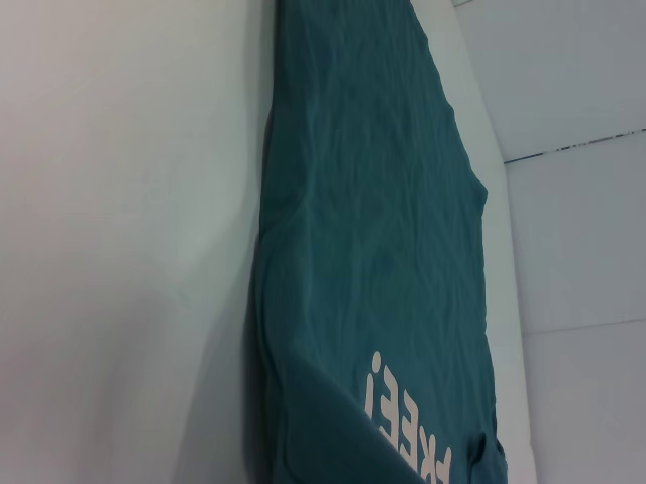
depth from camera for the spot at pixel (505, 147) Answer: Estimated at 123.0 centimeters.
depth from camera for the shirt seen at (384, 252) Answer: Estimated at 43.6 centimeters.
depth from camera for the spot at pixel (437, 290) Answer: Estimated at 56.6 centimeters.
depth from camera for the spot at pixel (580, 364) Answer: Estimated at 98.9 centimeters.
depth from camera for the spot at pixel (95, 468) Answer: Estimated at 17.2 centimeters.
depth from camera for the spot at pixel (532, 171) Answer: Estimated at 122.4 centimeters.
